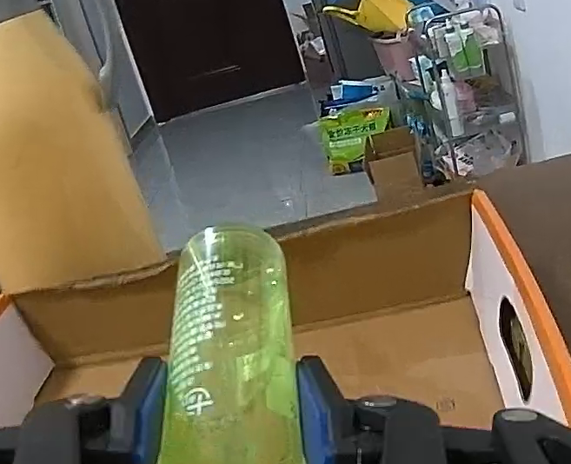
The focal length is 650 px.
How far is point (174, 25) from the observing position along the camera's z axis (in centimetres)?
441.7

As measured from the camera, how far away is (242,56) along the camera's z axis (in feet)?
14.723

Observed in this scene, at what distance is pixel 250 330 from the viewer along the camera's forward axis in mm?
137

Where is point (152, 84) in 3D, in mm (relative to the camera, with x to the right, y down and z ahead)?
(-963, -1077, 4580)

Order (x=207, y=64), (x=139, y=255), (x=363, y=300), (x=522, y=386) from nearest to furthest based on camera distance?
1. (x=522, y=386)
2. (x=363, y=300)
3. (x=139, y=255)
4. (x=207, y=64)

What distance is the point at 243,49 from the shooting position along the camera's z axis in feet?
14.651

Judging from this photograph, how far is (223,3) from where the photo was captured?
434.1 centimetres

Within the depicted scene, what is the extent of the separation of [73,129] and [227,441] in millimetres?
375

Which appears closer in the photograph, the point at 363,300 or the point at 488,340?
the point at 488,340

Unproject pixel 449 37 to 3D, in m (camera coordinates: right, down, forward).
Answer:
(0.478, -0.552, 1.763)

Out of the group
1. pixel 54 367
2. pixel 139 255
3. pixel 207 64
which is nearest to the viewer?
pixel 54 367

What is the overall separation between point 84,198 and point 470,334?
0.931 ft

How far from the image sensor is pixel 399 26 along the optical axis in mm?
2418

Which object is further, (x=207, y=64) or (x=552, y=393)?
(x=207, y=64)

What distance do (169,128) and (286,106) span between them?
92.9cm

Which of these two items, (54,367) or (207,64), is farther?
(207,64)

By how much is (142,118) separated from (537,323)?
453.8cm

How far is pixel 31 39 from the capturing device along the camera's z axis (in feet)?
1.399

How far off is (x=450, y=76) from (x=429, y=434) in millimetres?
1898

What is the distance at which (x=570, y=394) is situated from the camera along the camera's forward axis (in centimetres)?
20.1

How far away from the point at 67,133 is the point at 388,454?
410 millimetres

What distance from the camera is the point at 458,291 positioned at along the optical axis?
395mm

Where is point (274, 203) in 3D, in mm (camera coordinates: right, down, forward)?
(-49, -122, 2805)
